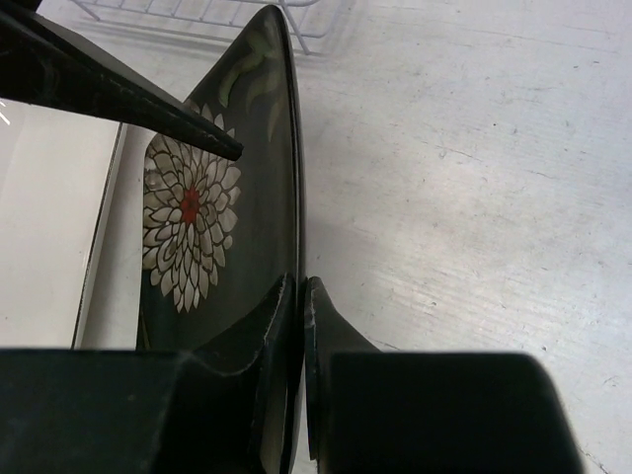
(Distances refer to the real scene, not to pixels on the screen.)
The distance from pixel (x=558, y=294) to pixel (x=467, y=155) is 0.10 m.
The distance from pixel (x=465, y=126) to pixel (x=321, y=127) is 0.10 m.
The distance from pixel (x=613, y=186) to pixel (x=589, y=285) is 0.06 m.
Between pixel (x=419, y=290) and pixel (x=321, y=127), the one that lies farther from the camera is pixel (x=321, y=127).
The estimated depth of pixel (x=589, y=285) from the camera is 0.22 m.
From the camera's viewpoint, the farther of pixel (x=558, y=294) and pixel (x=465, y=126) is pixel (x=465, y=126).
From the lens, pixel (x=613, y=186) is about 0.23 m away.
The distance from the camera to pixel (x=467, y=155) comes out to 0.25 m.
